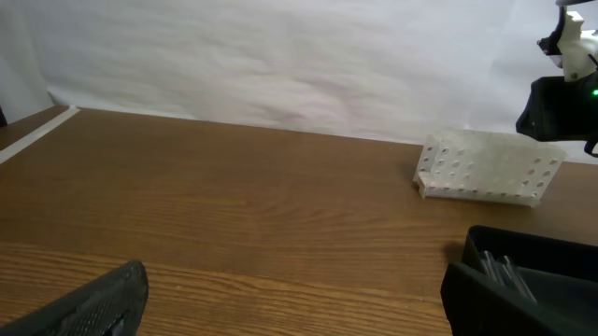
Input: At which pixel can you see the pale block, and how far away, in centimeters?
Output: (488, 168), 43.6 centimeters
